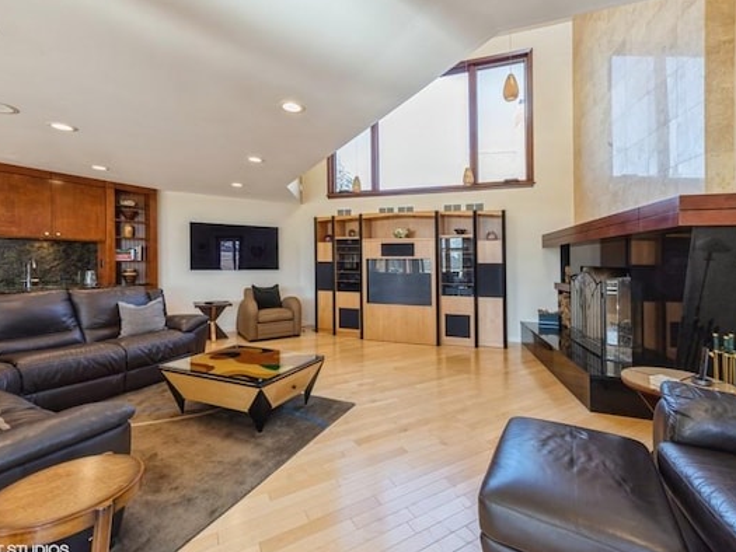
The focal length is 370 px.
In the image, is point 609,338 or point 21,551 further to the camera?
point 609,338

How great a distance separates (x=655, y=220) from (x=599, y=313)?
4.70ft

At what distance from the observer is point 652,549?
0.98 metres

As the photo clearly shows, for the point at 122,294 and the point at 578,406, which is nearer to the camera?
the point at 578,406

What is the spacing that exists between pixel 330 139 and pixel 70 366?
289 cm

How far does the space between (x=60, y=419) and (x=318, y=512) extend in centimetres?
116

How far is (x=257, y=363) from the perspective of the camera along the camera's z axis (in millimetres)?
3071

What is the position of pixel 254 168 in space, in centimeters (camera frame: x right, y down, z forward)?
(-136, -132, 465)

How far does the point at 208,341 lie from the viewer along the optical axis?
19.0ft

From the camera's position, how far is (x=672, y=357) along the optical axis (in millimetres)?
2704

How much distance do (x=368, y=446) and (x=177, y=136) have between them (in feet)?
10.2

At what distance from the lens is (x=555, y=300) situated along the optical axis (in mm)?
5150

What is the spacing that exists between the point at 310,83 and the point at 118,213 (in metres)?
4.59

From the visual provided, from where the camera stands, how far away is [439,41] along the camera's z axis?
76.8 inches

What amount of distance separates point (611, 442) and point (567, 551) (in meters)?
0.63

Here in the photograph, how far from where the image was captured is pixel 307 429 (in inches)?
107

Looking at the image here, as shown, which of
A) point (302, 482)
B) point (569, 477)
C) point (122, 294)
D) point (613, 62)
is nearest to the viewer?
point (569, 477)

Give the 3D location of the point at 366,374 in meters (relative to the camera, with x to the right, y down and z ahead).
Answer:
(0.01, 1.05, 4.00)

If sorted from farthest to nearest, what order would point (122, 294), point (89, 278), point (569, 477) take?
point (89, 278) > point (122, 294) > point (569, 477)

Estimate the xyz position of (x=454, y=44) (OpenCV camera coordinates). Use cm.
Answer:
(49, -128, 199)

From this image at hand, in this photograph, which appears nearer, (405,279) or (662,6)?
(662,6)

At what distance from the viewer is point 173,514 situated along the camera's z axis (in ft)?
6.13

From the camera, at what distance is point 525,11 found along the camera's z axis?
1.71 metres
